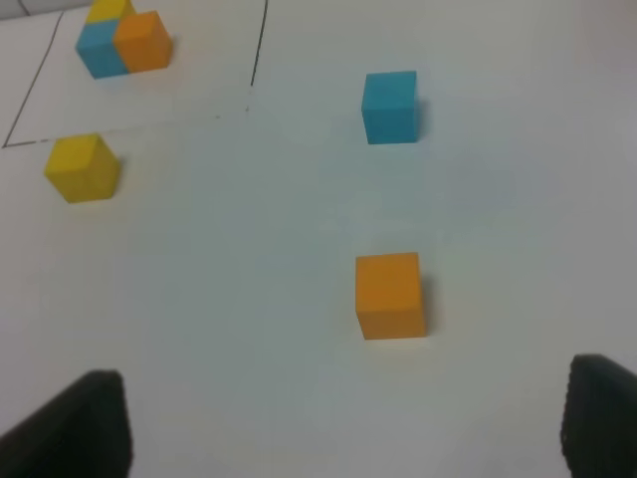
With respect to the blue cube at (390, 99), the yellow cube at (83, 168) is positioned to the left in the frame.
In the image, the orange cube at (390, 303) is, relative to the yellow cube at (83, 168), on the right.
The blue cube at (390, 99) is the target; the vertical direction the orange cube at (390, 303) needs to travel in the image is up.
